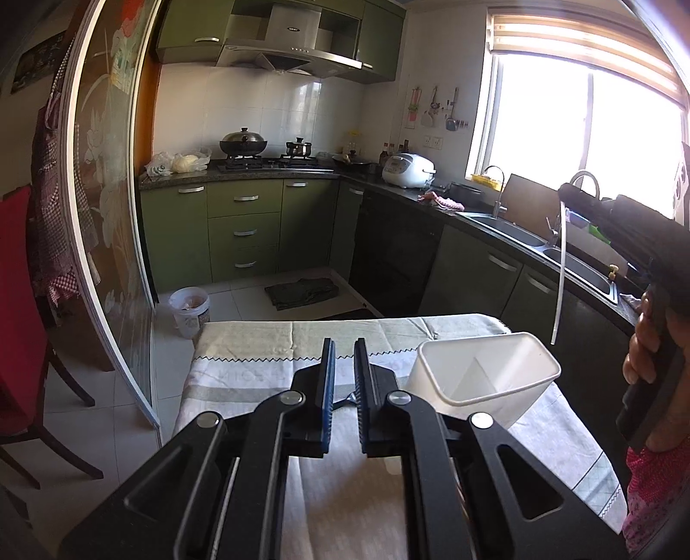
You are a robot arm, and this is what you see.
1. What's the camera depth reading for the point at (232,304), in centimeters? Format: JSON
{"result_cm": 157.3}
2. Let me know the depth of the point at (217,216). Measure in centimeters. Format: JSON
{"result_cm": 139.5}
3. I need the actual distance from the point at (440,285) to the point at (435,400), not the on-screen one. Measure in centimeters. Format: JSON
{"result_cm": 106.8}
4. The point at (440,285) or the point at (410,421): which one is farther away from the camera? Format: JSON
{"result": "point at (440,285)"}
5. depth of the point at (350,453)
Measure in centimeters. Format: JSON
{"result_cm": 25.0}
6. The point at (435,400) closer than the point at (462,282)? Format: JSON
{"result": true}
